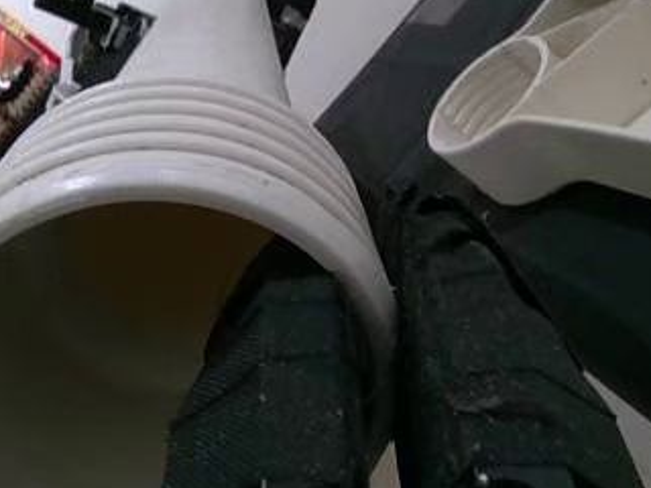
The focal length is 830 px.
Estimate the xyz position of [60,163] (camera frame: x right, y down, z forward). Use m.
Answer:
(-0.025, -0.008, 0.076)

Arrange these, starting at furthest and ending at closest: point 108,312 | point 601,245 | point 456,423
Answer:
1. point 601,245
2. point 108,312
3. point 456,423

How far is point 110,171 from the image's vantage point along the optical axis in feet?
0.239

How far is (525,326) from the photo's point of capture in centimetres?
7.2

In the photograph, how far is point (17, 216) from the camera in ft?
0.238

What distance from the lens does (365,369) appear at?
77mm

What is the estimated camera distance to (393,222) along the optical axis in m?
0.091

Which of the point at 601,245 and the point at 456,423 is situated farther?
the point at 601,245

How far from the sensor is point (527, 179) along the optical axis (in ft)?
0.984

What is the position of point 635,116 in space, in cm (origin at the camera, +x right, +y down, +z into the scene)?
(10.3, -4.3, 27.5)

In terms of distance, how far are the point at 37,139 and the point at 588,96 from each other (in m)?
0.232

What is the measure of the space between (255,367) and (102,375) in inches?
2.08

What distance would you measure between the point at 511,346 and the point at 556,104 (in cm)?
23.1

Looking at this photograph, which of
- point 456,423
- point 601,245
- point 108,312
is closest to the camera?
point 456,423

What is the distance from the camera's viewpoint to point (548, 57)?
0.293 metres

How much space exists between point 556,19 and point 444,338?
0.273 metres

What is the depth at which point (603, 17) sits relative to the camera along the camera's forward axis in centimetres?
27.8

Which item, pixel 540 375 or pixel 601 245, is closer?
pixel 540 375

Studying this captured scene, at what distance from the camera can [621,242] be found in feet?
0.869

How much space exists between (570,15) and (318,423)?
289mm

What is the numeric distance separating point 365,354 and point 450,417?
0.014 meters

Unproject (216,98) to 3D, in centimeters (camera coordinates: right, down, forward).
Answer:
(-1.2, -1.6, 8.8)
